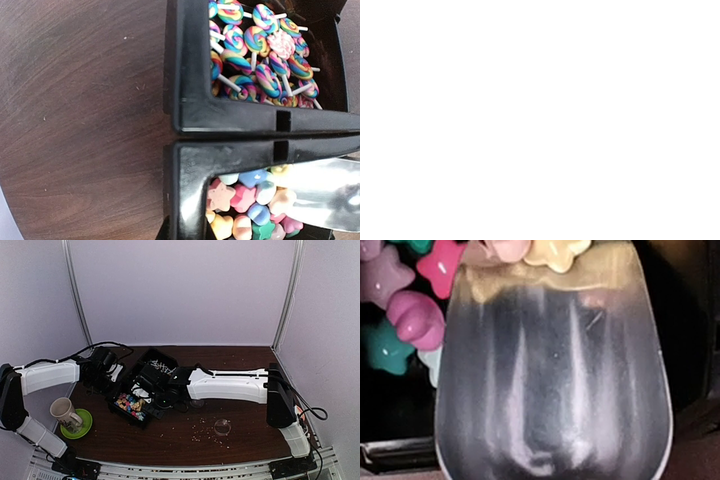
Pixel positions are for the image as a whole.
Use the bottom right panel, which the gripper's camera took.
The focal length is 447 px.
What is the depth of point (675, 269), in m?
0.121
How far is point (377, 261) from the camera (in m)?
0.144
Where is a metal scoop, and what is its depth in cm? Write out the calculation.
Position in the image: (555, 387)
Endpoints: (439, 456), (670, 406)
Size in the image = √((670 − 439)² + (456 − 406)²) = 236 px
Real size ≈ 5.7 cm
Depth = focal length × real size ÷ size in the image = 447 × 5.7 ÷ 236 = 10.8 cm
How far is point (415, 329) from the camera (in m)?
0.144
